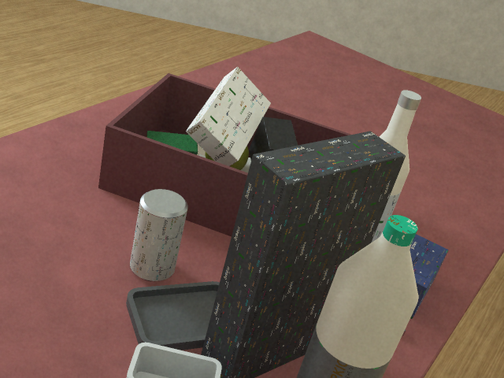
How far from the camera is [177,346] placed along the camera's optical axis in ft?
2.887

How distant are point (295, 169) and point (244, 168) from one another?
0.528 metres

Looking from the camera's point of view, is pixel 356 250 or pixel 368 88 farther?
pixel 368 88

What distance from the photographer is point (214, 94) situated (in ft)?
3.800

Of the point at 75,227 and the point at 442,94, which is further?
the point at 442,94

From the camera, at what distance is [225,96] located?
1.146 m

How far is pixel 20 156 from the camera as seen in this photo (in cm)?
117.3

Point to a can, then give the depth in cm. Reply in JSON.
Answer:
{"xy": [157, 235], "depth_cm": 93.3}

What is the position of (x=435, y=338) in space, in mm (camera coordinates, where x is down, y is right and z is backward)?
(222, 274, -1018)

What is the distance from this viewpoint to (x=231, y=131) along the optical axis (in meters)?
1.118

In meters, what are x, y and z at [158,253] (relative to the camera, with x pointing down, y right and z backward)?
(0.090, -0.130, -0.951)

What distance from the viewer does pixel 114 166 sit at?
1115mm

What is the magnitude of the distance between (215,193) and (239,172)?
5.9 cm

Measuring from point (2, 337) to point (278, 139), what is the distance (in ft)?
1.756

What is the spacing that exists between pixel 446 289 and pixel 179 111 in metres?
0.592

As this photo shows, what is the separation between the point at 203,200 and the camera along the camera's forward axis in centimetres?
109.7

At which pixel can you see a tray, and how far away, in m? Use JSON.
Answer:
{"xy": [172, 313], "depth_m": 0.934}

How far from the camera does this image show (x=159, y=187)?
3.642 feet
